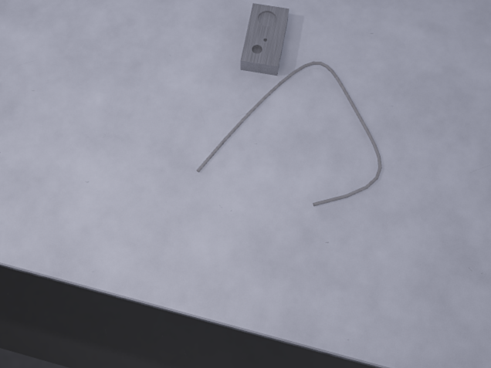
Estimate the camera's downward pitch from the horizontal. 71°
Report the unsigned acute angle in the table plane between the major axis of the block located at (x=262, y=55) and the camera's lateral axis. 80°
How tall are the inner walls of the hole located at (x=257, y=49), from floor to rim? 0.007 metres
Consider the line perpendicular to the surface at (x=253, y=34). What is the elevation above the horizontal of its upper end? 90°
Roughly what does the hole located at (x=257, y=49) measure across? 0.013 metres
